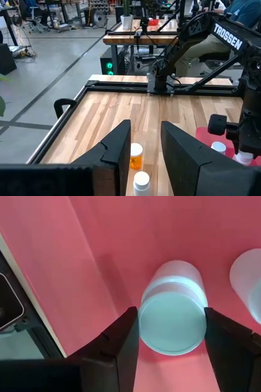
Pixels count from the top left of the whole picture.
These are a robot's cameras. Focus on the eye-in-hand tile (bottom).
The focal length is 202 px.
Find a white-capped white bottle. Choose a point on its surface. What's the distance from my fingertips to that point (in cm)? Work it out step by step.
Where the fingertips would meet: at (174, 314), depth: about 10.9 cm
White-capped white bottle: at (173, 308), depth: about 9.6 cm
Forward = object depth - fingertip depth = 9.6 - 10.9 = -1.3 cm
Right of the fingertips: about -0.2 cm
Down from the fingertips: about -0.5 cm
Distance = sqrt(forward^2 + right^2 + down^2) = sqrt((-1.3)^2 + (-0.2)^2 + (-0.5)^2) = 1.4 cm
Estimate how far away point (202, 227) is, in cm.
15.3
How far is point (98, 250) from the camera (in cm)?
16.7
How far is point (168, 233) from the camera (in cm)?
15.6
